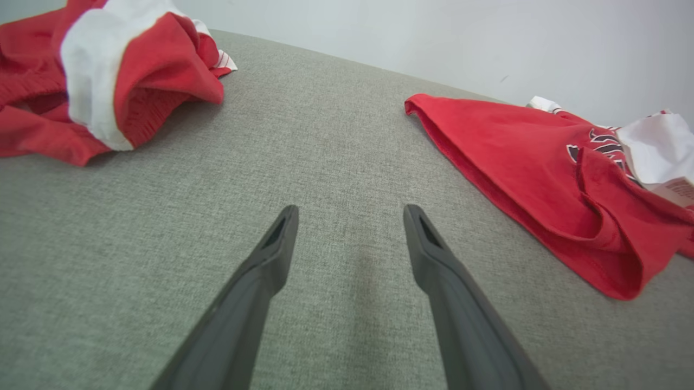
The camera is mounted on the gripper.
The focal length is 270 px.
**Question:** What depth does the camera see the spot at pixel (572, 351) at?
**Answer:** approximately 13.0 cm

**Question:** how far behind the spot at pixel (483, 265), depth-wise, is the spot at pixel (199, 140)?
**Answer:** approximately 2.3 cm

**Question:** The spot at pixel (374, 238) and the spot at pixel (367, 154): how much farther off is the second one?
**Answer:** approximately 4.4 cm

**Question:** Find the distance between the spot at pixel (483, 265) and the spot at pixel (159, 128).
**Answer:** approximately 20.8 cm

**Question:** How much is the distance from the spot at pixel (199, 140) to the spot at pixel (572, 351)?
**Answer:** approximately 24.7 cm

